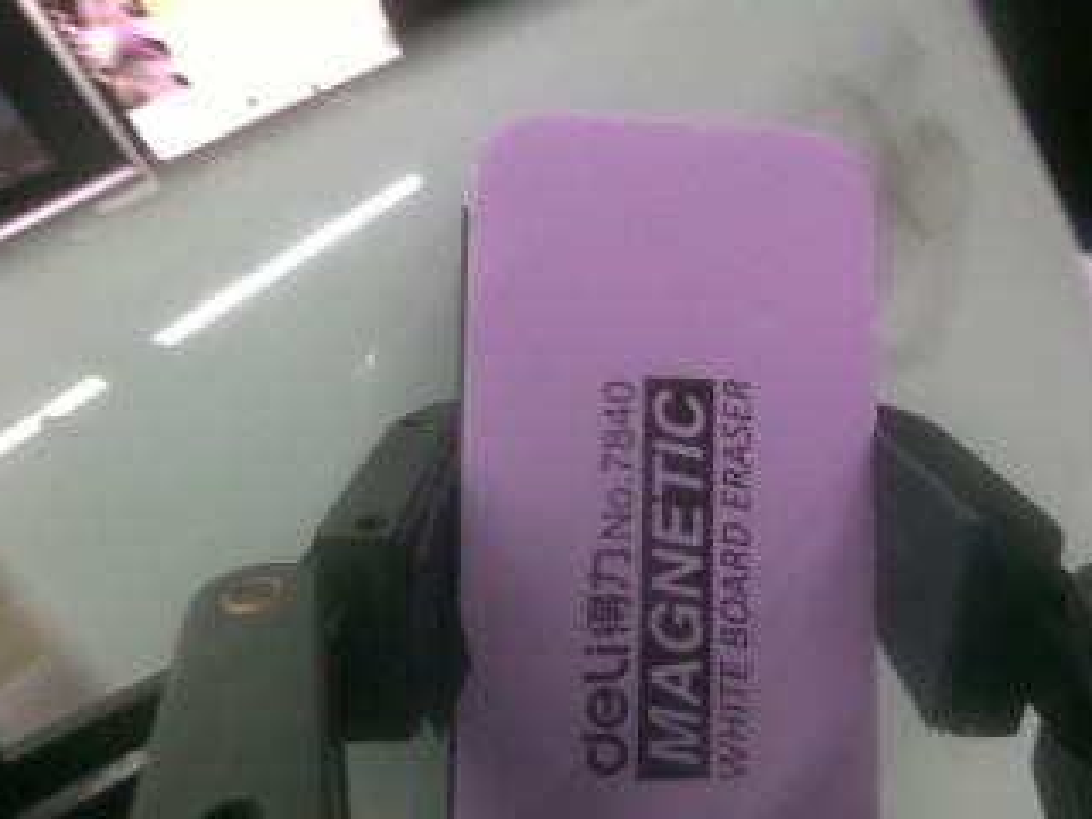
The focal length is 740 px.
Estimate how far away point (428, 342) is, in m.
0.106
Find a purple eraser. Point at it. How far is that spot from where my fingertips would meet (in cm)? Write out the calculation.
Where the fingertips would meet: pixel (647, 459), depth ~ 11.4 cm
Purple eraser: pixel (670, 298), depth ~ 8.2 cm
Forward = object depth - fingertip depth = 8.2 - 11.4 = -3.2 cm
Right of the fingertips ~ 0.0 cm
Down from the fingertips ~ -2.0 cm
Distance = sqrt(forward**2 + right**2 + down**2) = sqrt((-3.2)**2 + 0.0**2 + (-2.0)**2) = 3.8 cm
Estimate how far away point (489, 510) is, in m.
0.079
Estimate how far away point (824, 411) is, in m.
0.085
